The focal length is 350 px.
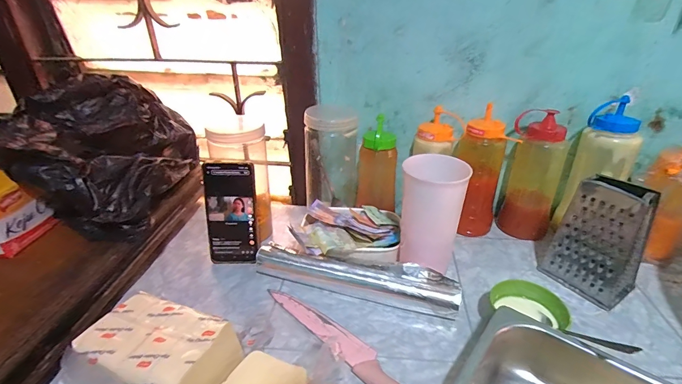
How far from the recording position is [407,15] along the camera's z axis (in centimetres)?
55.9

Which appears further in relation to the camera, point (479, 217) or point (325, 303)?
point (479, 217)

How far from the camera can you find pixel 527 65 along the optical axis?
57.2 centimetres

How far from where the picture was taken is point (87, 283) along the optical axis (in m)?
0.456

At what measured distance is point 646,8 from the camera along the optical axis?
1.683ft

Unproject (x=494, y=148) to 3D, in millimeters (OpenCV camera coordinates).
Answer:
(264, -76, 602)

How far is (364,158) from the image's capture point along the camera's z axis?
2.077 ft

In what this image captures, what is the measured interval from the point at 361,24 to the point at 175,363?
528 millimetres

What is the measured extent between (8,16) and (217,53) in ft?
1.033

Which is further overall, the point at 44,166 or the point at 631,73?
the point at 631,73

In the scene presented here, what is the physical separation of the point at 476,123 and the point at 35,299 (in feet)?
2.140

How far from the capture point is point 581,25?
532 mm

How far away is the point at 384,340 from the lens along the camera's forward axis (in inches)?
17.98

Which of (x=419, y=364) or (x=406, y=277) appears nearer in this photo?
(x=419, y=364)

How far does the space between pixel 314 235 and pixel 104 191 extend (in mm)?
306

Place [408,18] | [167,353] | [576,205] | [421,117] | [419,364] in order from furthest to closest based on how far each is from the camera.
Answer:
1. [421,117]
2. [408,18]
3. [576,205]
4. [419,364]
5. [167,353]

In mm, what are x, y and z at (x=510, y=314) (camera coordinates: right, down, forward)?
(201, 144, 416)

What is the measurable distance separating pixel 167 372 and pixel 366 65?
0.511 metres

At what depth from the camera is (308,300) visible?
0.521 metres

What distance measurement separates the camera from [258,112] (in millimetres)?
706

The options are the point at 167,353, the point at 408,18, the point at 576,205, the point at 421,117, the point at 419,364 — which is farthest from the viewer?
the point at 421,117

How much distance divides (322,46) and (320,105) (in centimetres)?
9.8

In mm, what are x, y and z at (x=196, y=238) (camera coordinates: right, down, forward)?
(-272, 88, 675)
